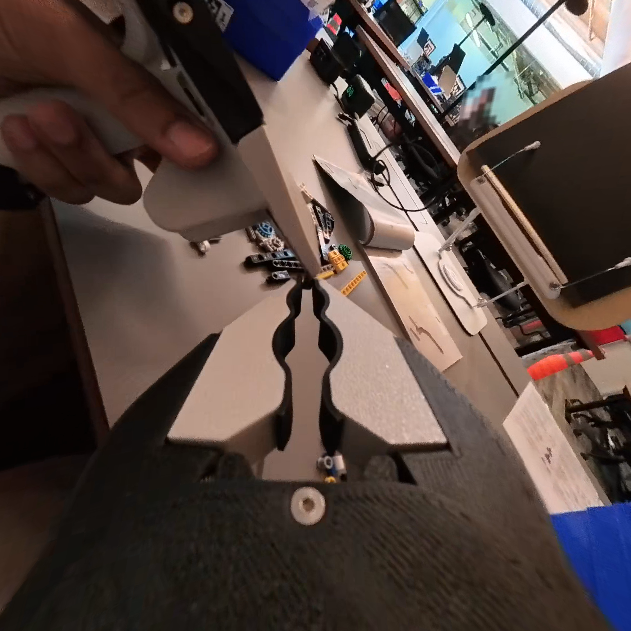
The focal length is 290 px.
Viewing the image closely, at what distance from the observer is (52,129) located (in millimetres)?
104

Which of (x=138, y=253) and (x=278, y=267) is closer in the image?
(x=138, y=253)

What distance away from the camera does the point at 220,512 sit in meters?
0.050

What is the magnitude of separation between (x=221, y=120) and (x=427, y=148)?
208.3 cm

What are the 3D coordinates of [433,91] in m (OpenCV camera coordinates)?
(1.585, -3.034, 3.837)

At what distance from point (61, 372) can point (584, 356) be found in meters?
3.346

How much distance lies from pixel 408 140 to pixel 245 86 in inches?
83.20

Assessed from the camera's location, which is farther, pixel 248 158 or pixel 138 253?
pixel 138 253

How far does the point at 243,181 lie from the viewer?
118mm

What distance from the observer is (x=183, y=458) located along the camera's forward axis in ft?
0.201

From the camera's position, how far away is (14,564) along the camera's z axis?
0.134m

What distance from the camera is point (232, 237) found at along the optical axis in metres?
0.240

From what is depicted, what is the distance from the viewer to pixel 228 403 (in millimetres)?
72

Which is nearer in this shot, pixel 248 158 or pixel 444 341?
pixel 248 158

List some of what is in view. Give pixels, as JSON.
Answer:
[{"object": "white bush", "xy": [203, 246]}]

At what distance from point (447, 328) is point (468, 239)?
2255mm

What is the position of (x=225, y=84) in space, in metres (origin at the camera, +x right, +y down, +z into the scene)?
(-0.031, -0.080, 0.096)

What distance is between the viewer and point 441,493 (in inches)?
2.24
